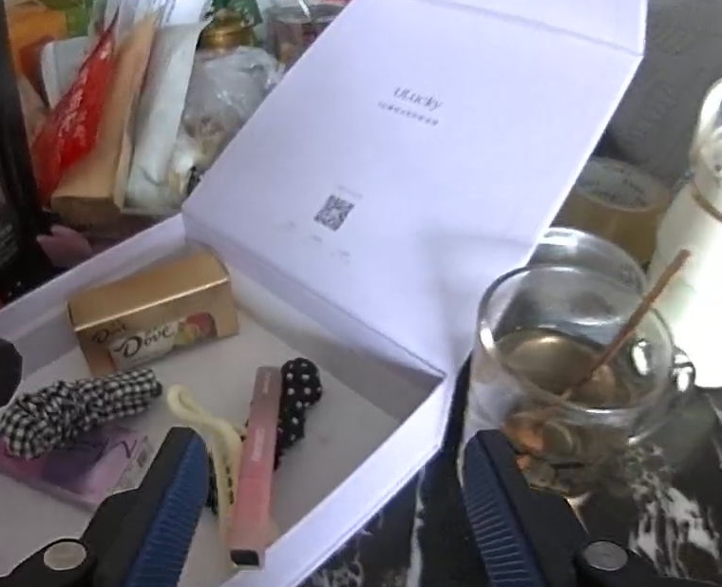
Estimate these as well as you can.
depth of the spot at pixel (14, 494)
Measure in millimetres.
269
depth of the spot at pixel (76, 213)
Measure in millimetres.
407
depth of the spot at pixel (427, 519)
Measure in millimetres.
278
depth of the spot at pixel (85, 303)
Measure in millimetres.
324
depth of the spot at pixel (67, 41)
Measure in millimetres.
503
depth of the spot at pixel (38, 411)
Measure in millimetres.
254
